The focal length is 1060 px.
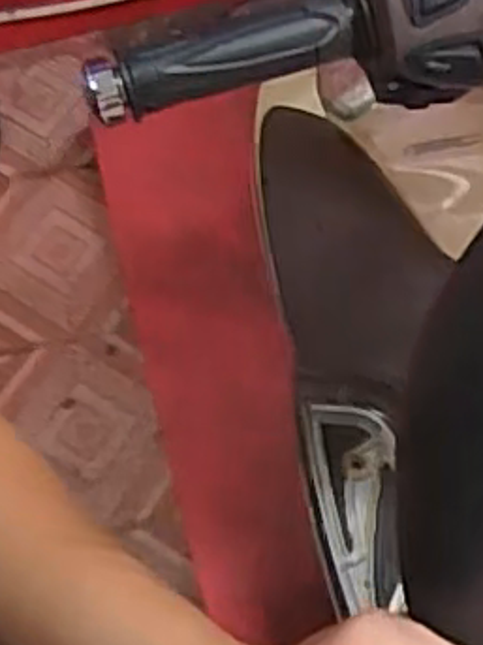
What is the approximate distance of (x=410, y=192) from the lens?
65.9cm

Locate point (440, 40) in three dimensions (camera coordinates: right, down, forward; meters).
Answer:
(0.086, -0.121, 0.447)

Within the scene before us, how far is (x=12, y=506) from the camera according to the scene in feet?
1.377

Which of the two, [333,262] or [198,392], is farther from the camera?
[198,392]

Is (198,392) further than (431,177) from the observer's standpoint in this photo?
Yes

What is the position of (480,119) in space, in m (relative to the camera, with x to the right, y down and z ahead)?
(0.140, -0.119, 0.615)

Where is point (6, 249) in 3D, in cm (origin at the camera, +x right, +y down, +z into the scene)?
(-36.3, -11.4, 163.6)

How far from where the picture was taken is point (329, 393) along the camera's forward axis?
1.135 meters

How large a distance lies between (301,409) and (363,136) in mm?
566

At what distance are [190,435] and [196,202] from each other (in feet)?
1.093

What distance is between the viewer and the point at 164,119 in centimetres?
155.1

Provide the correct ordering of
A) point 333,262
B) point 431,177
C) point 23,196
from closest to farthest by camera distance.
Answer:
point 431,177 < point 333,262 < point 23,196

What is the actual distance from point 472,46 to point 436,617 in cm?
25.6

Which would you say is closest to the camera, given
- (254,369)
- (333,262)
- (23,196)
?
(333,262)

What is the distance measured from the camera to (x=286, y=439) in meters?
1.443

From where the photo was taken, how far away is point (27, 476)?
0.439 metres

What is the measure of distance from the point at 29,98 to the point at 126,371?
0.509 metres

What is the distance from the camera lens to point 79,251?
160.9 centimetres

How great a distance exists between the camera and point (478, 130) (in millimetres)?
622

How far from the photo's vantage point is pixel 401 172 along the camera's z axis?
647 mm

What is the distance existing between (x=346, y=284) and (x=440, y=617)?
0.608m

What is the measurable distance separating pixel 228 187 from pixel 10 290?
1.238 ft

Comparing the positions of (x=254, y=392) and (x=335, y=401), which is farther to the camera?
(x=254, y=392)
